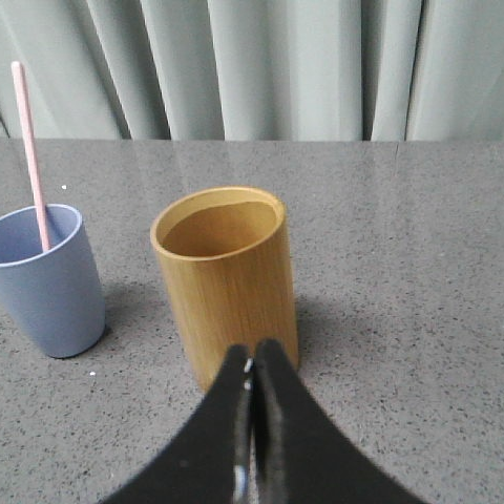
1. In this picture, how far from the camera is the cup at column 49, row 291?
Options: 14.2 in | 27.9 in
14.2 in
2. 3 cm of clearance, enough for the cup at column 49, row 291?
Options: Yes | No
No
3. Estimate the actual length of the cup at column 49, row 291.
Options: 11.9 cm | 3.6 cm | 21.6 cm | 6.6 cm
11.9 cm
